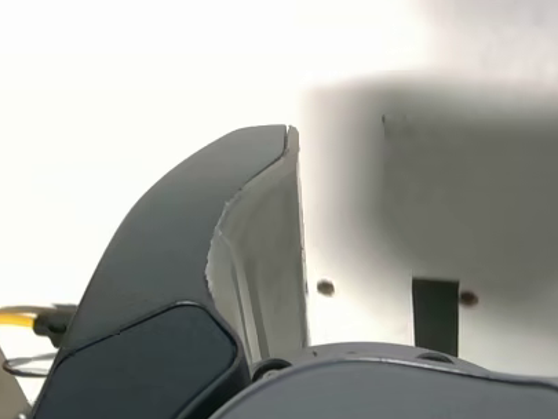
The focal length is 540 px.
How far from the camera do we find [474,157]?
20.0 cm

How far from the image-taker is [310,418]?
56 millimetres

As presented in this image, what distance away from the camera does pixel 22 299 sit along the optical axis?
1.106 ft

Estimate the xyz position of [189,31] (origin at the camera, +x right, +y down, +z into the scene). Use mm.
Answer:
(-35, -70, 207)

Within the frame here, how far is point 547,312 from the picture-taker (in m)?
0.228

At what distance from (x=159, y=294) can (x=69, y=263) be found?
0.249 meters

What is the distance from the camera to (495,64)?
0.180m

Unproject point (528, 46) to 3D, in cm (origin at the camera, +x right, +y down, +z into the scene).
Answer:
(8.3, -5.4, 17.3)

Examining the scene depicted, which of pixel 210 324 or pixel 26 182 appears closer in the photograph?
pixel 210 324

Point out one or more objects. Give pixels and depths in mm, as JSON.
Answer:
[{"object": "black strip", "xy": [437, 317], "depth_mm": 247}]

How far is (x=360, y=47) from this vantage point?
0.625ft

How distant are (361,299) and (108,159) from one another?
5.38 inches

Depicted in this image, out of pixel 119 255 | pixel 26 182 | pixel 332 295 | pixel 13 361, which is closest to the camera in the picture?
pixel 119 255

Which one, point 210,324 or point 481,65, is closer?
point 210,324

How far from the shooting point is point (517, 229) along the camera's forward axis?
8.31 inches

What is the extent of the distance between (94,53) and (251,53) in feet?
0.232

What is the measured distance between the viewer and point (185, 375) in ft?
0.217

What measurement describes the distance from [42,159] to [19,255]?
0.249ft
